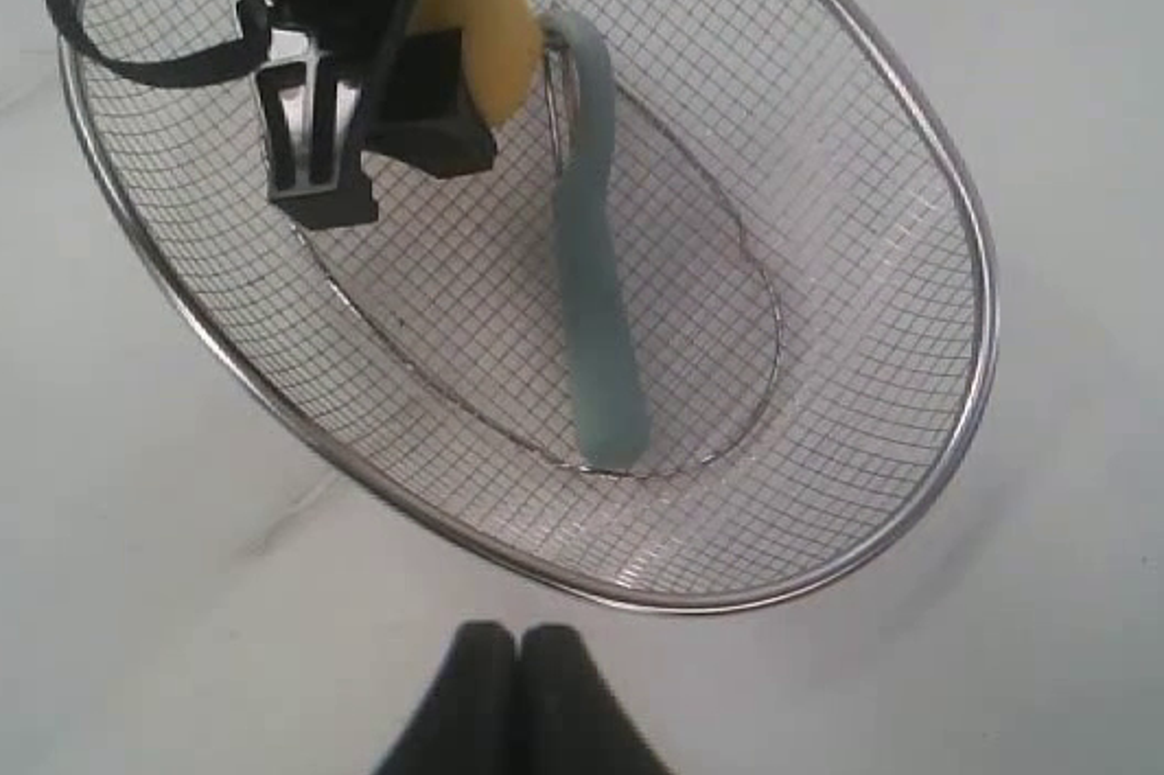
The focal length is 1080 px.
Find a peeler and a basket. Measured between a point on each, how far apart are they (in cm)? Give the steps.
Peeler: pixel (594, 272), depth ≈ 36.6 cm
Basket: pixel (902, 163), depth ≈ 34.1 cm
Gap across the image ≈ 9.9 cm
Depth gap = 36.6 − 34.1 = 2.5 cm
Distance = √(gap across the image² + depth gap²) = √(9.9² + 2.5²) = 10.2 cm
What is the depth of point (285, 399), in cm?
30.4
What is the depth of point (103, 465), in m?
0.355
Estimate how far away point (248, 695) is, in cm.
34.5
